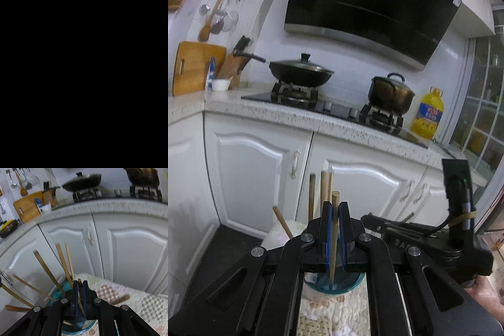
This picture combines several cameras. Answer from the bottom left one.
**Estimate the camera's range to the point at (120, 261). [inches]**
18.8in

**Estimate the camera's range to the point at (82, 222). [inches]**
16.8in

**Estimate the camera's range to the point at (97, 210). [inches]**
12.8in

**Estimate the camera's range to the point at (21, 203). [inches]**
24.6in

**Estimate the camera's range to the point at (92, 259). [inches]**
22.9in

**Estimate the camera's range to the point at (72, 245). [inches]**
22.9in

